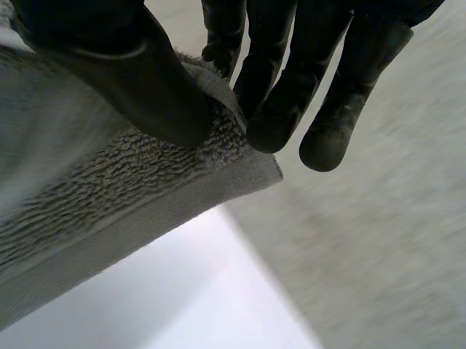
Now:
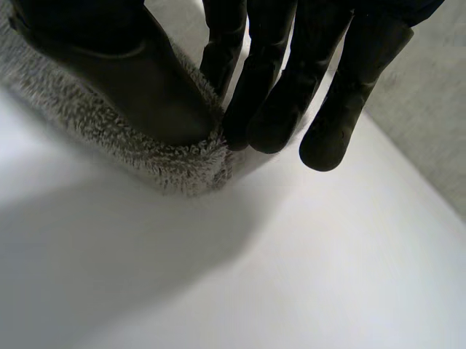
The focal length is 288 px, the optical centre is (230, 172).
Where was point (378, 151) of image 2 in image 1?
[205, 242]
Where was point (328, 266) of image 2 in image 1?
out of view
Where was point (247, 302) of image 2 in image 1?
out of view
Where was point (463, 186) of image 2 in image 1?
[285, 269]
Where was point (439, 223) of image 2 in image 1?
[237, 315]
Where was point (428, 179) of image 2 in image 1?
[262, 260]
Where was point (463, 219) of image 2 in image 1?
[286, 298]
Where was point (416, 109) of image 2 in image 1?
[252, 200]
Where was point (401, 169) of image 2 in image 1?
[227, 257]
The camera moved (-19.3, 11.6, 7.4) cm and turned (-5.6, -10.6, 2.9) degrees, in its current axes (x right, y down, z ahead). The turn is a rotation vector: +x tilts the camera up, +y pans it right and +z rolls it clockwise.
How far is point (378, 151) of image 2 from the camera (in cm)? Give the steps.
Match in image 1: (205, 242)
Lens distortion: small
Corrected for the turn = (205, 242) rotated by (5.6, 10.6, -2.9) degrees = (261, 213)
Shift in x = 261 - 378 = -117 px
Pixels from centre = 261 - 230 = 31 px
Depth = (focal length * move right - pixels from centre * move ahead) / shift = (288 * (-19.3) - 31 * 7.4) / (-117) = (-5558.4 - 229.4) / (-117) = -5787.8 / (-117) = 49.5 cm
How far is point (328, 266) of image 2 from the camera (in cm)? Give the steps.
Match in image 1: out of view, so can't triangulate
Depth by eye ≈ 19.2 cm
